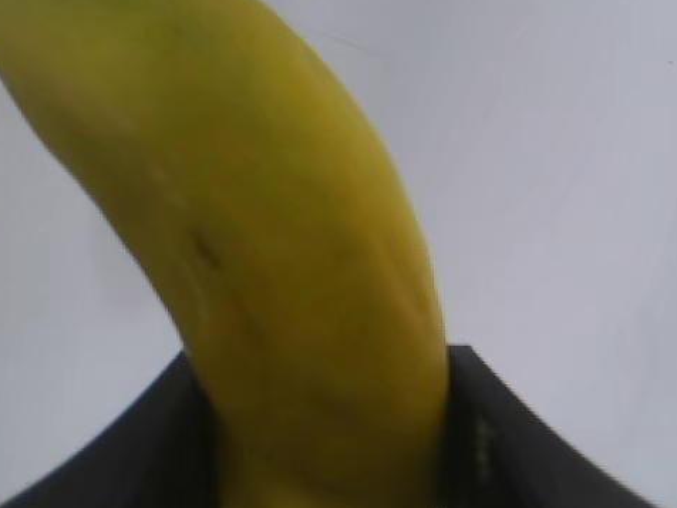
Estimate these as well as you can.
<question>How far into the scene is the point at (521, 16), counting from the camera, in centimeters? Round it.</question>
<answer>about 32 centimeters</answer>
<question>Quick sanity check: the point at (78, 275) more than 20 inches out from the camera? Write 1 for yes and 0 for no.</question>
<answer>0</answer>
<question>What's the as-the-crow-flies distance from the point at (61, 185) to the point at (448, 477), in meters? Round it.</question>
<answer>about 0.24 meters</answer>
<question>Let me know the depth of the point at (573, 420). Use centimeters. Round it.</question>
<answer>about 34 centimeters</answer>
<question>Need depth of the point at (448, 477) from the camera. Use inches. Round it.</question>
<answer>about 4 inches</answer>
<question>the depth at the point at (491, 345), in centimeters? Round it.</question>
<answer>about 33 centimeters</answer>
